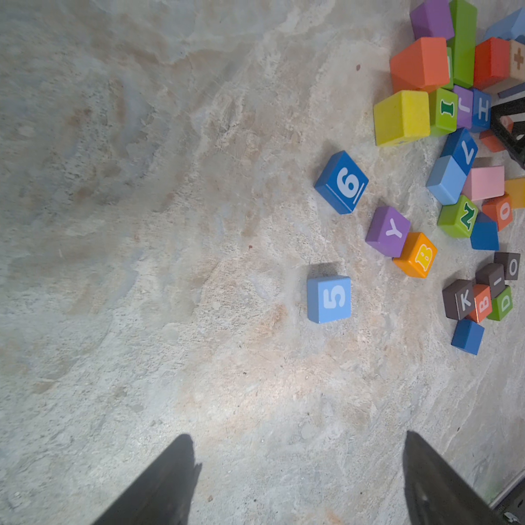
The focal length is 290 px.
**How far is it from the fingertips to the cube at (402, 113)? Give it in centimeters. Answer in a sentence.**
The separation between the fingertips and the cube at (402, 113) measures 21 cm.

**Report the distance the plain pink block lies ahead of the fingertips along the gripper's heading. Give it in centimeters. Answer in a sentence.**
Along the tool axis, the plain pink block sits beyond the tool tip by 24 cm.

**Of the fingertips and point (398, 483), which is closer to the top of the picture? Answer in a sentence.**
The fingertips are nearer the top of the picture than point (398, 483).

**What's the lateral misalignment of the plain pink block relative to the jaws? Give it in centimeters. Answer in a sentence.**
The side offset from the fingertips to the plain pink block works out to 18 cm to the right.

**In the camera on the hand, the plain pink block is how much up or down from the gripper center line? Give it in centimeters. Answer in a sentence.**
Viewed through the wrist-mounted camera, the plain pink block is displaced vertically from the gripper's boresight by 4 cm up.

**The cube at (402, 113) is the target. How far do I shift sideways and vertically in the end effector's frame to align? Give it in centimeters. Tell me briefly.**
Shift 7 cm to the right and 9 cm up.

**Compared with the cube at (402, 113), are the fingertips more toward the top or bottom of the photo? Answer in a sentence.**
The fingertips are closer to the bottom edge than the cube at (402, 113).

